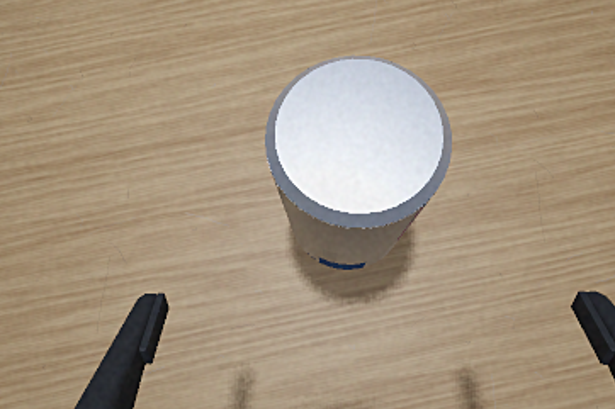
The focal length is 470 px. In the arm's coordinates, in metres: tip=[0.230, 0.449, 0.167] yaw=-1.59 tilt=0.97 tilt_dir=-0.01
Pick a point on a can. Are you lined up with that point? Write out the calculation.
Can: pixel (355, 156)
Spot straight below the gripper: (345, 316)
Gap right in the picture ≈ 0.000 m
Gap up in the picture ≈ 0.048 m
Picture right, in the arm's axes = (cos(yaw), sin(yaw)) = (cos(-1.59), sin(-1.59)) = (-0.019, -1.000)
Picture up, in the arm's axes = (-sin(yaw), cos(yaw)) = (1.000, -0.019)
Move = gap right · picture right + gap up · picture up = 0.000 · (-0.019, -1.000) + 0.048 · (1.000, -0.019) = (0.048, -0.001) m
Goal = tip + move = (0.230, 0.449) + (0.048, -0.001) = (0.278, 0.448) m
Distance to move = √(0.048² + (-0.001)²) = 0.048 m
Lined up (within 0.02 m)? 0.048 ≥ 0.02, so no
